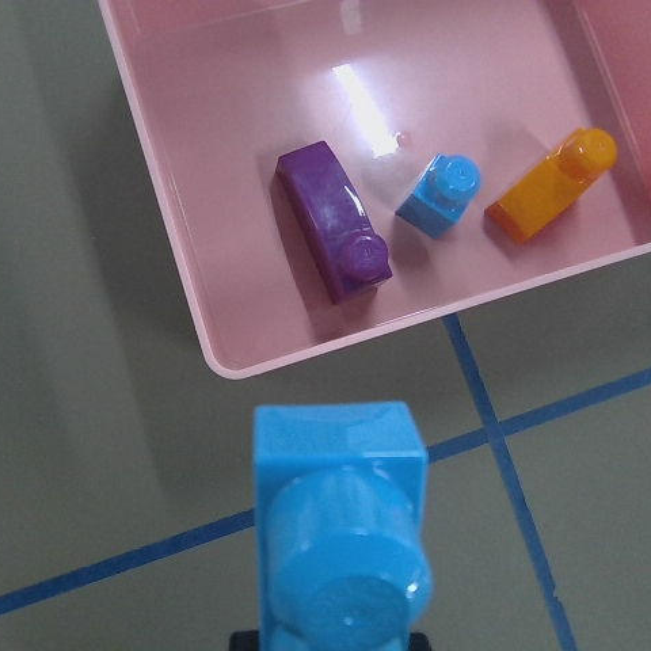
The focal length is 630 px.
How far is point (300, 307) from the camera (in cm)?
39.2
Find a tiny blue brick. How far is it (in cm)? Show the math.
Pixel: (449, 183)
Edges: (421, 178), (464, 209)
Apparent size = √((464 − 421)² + (209 − 178)²) = 53 px
Physical size ≈ 3.0 cm
Distance from the camera = focal length × physical size ÷ apparent size = 630 × 3.0 ÷ 53 = 35.7 cm
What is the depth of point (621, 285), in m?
0.412
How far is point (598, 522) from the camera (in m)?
0.390
